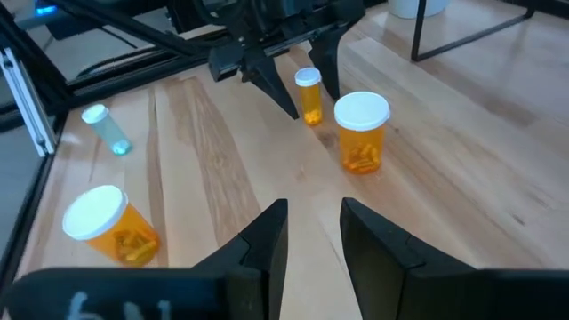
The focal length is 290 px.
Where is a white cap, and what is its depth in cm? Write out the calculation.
Position in the image: (362, 107)
Endpoints: (334, 111), (389, 111)
Size in pixels = 389 - 334 = 55 px
Physical size ≈ 4.5 cm
Depth = focal length × physical size / size in pixels = 290 × 4.5 / 55 = 23.7 cm
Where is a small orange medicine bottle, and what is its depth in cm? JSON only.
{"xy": [307, 76], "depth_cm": 30.1}
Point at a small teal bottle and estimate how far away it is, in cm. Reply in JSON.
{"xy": [95, 116], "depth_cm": 32.3}
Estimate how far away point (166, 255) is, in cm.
25.2
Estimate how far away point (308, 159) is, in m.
0.304
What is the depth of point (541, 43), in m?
0.375
